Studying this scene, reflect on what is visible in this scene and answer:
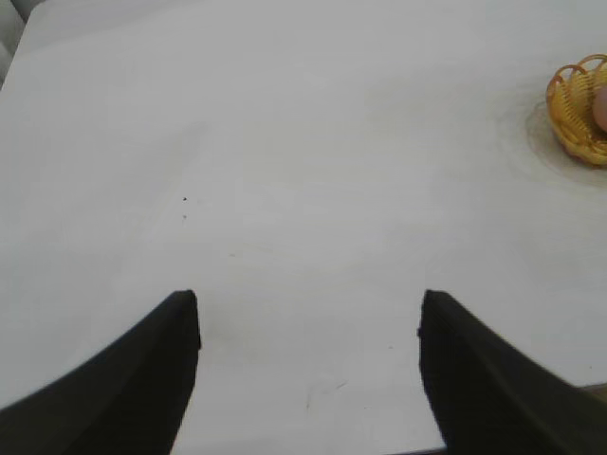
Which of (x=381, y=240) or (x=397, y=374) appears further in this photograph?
(x=381, y=240)

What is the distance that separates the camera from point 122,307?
0.369 meters

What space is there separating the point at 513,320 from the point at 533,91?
0.253 m

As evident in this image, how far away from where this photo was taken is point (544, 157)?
44.2cm

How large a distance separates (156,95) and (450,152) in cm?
29.7

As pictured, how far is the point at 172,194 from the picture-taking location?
1.404ft

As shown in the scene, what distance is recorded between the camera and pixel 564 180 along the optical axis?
0.427m

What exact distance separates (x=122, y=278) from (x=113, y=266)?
0.014m

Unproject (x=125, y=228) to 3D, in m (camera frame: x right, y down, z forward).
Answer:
(-0.153, 0.012, 0.409)

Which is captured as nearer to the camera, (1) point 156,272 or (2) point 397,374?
(2) point 397,374

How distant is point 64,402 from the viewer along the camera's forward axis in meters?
0.072

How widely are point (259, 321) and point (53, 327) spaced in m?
0.150

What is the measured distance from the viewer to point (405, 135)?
1.518 feet

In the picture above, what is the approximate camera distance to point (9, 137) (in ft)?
1.547

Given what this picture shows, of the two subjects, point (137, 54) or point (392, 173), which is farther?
point (137, 54)

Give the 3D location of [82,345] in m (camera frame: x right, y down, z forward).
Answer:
(-0.162, 0.093, 0.353)

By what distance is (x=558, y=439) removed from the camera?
6.5 centimetres

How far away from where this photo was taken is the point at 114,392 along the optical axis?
0.075 meters

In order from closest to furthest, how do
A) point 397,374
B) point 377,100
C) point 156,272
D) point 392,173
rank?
1. point 397,374
2. point 156,272
3. point 392,173
4. point 377,100

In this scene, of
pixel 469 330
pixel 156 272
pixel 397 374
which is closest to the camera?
pixel 469 330

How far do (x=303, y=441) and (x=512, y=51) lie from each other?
44.2cm

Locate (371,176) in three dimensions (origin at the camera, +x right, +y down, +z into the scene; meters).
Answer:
(0.055, -0.034, 0.435)

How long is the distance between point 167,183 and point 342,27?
27.7 cm
